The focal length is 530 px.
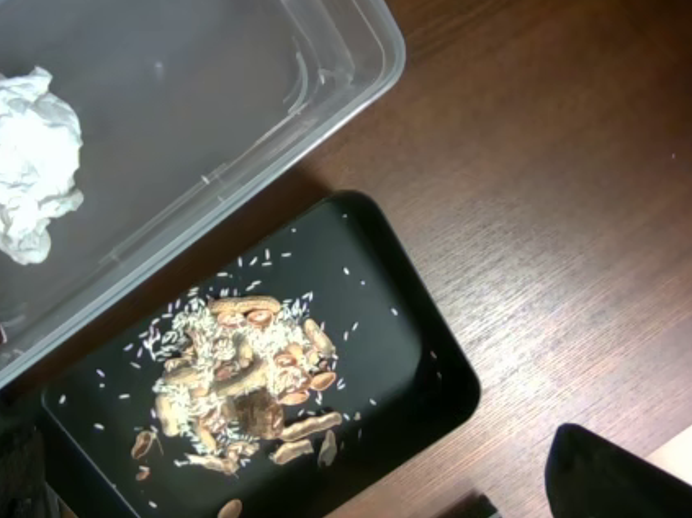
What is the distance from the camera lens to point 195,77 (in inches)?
13.10

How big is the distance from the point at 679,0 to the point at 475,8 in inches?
6.47

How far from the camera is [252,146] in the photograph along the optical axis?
0.35 meters

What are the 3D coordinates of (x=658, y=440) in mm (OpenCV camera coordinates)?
(266, 156, 483)

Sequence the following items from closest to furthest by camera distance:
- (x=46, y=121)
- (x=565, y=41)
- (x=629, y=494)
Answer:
(x=629, y=494) < (x=46, y=121) < (x=565, y=41)

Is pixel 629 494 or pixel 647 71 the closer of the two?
pixel 629 494

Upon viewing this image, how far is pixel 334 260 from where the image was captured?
1.235 ft

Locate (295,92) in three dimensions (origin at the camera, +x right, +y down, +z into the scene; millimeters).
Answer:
(-34, -111, 350)

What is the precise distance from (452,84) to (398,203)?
0.09 metres

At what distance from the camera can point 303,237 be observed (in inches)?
14.49

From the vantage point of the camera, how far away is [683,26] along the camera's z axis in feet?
1.39

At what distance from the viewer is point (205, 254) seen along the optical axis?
355 mm

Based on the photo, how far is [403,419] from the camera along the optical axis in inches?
16.17

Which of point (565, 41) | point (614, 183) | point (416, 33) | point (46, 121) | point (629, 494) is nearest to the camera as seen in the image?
point (629, 494)

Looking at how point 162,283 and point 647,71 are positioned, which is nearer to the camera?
point 162,283

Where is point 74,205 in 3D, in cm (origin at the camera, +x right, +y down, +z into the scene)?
(-16.3, -3.2, 30.3)

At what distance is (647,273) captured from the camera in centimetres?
45.1

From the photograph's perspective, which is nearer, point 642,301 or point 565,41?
point 565,41

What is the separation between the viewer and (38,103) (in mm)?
275

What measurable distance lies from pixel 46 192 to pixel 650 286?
0.45 meters

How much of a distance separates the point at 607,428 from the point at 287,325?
29.2 cm

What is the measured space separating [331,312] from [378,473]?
125 millimetres

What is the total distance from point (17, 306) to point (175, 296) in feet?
0.34
